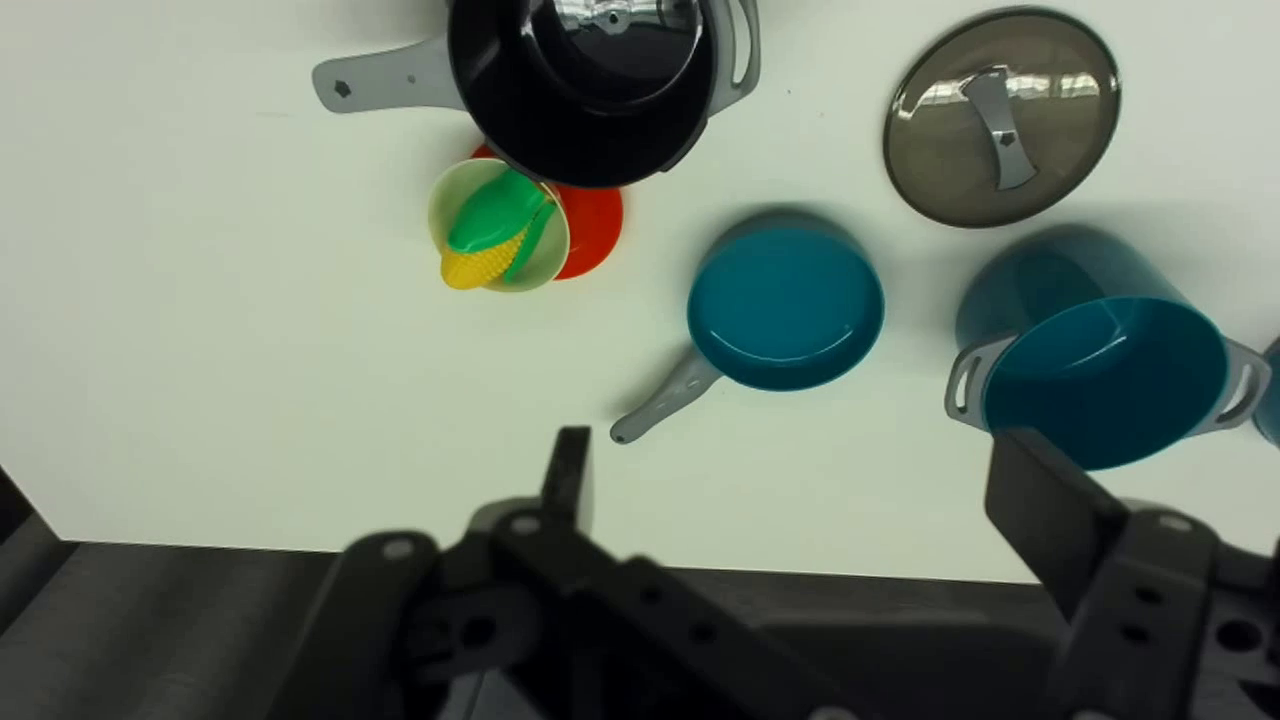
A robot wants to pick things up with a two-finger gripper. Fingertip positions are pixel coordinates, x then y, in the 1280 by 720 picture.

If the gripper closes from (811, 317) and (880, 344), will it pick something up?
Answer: No

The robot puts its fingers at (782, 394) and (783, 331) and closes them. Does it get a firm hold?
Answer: Yes

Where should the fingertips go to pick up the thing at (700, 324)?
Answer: [[817, 286], [843, 203]]

